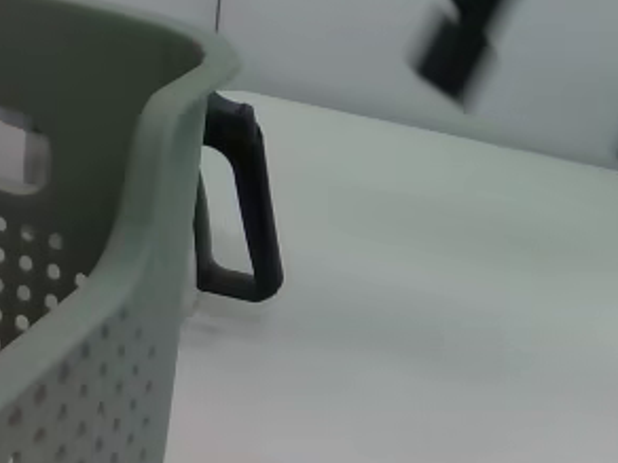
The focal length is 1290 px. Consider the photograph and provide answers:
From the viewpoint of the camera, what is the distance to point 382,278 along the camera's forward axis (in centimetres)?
68.0

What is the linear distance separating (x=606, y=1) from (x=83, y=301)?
657 millimetres

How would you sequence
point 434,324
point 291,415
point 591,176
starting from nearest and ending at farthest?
point 291,415
point 434,324
point 591,176

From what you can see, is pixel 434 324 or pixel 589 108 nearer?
pixel 434 324

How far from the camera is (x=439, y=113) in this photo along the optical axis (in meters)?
0.92

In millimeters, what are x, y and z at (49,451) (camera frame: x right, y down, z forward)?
(-55, 47, 285)

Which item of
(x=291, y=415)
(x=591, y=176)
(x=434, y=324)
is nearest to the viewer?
(x=291, y=415)

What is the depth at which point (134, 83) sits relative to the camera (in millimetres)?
371

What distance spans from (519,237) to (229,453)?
0.971ft

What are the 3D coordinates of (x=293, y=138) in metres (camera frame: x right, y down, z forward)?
(-0.011, -0.063, 0.869)

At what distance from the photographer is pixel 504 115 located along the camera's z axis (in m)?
0.91

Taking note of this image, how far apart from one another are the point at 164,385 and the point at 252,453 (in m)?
0.17

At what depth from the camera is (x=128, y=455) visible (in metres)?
0.34

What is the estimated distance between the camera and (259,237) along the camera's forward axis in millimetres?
582

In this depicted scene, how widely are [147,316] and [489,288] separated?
0.38m

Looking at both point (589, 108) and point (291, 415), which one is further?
point (589, 108)

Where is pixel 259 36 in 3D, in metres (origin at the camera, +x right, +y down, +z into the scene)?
(-0.037, -0.143, 0.939)

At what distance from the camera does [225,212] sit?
72.6cm

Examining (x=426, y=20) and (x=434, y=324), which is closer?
(x=434, y=324)

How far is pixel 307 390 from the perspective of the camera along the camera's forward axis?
0.57 meters

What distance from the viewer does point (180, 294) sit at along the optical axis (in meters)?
0.35

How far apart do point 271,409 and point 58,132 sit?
20.1 cm

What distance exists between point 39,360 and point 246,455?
0.27 metres
